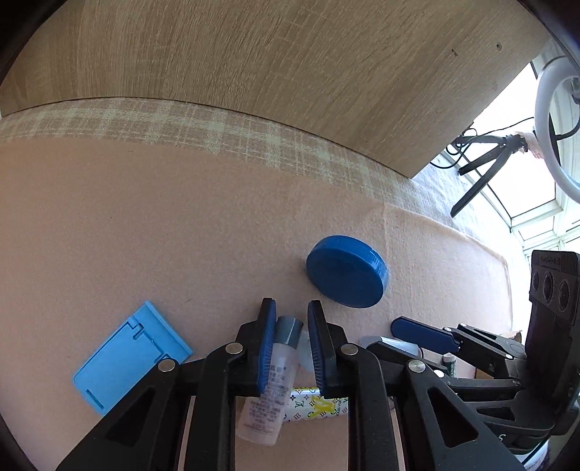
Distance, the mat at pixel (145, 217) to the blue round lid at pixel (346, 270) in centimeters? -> Approx. 11.9 cm.
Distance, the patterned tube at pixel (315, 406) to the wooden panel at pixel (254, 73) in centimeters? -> Approx. 23.2 cm.
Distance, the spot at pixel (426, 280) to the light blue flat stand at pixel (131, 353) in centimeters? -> Approx. 25.5 cm.
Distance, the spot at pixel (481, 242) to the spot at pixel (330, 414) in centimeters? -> Approx. 44.0 cm.
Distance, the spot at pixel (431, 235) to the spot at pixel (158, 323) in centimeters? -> Approx. 27.6 cm.
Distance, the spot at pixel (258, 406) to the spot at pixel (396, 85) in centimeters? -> Approx. 24.1 cm.
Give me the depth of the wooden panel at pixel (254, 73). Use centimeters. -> Approx. 12.8 cm.
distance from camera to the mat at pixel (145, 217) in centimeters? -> Approx. 11.0 cm.
